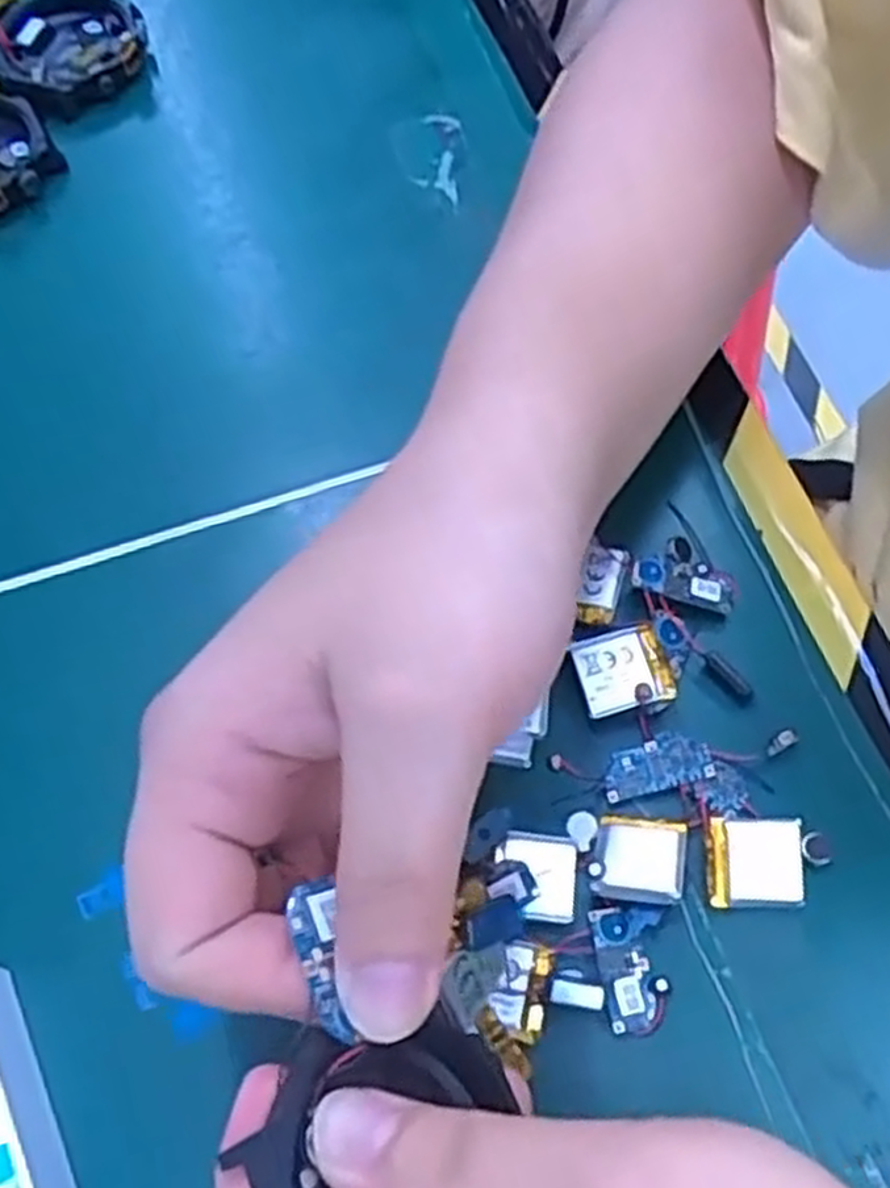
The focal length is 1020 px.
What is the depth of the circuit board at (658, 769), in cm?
26.0
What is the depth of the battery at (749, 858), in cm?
25.2
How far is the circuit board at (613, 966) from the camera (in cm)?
24.1
